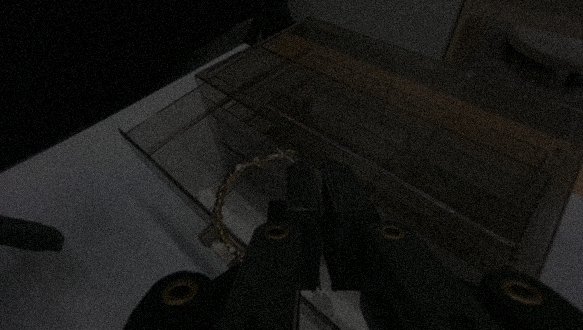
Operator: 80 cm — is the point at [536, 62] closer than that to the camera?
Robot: nope
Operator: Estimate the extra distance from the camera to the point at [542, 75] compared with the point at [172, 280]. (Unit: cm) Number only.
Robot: 135.9
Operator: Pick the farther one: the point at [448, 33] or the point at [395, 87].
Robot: point at [448, 33]
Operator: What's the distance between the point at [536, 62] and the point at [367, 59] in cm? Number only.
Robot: 174.6
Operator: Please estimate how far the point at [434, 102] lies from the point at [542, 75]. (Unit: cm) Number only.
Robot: 165.7
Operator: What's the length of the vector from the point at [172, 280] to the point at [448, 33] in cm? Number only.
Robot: 143.2
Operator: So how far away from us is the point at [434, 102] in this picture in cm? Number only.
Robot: 23.4
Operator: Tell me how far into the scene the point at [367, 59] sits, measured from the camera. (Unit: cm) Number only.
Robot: 26.0
